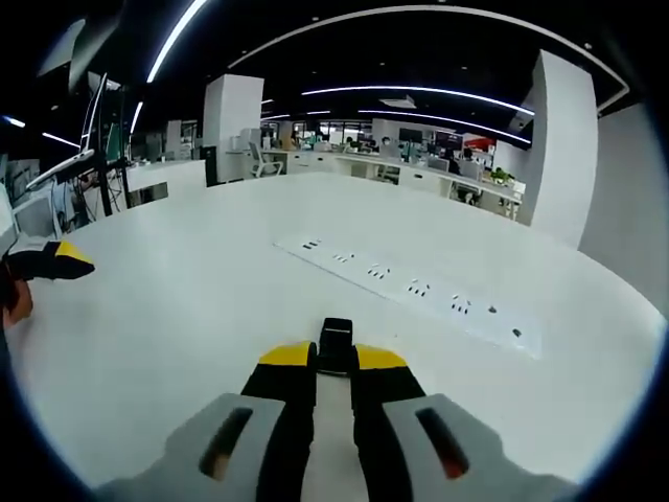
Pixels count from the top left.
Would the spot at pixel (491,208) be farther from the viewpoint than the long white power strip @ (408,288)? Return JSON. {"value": true}
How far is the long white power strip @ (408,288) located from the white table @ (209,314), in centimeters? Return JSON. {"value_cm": 16.9}
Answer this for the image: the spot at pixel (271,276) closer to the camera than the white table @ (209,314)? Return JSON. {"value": false}
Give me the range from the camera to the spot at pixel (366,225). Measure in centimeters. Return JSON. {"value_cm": 33.0}
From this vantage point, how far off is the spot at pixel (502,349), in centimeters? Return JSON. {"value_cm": 11.6}
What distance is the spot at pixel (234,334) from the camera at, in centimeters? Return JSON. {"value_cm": 12.7}
